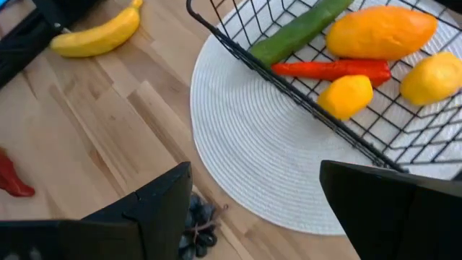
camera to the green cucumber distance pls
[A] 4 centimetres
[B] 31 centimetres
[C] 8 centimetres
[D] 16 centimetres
[B]
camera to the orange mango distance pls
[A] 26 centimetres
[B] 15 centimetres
[A]
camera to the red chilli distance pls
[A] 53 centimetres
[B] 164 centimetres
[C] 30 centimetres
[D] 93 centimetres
[C]
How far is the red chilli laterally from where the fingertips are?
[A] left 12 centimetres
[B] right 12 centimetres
[B]
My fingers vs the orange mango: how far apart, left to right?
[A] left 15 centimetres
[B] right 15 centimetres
[B]
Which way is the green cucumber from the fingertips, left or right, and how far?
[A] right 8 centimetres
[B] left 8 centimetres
[A]
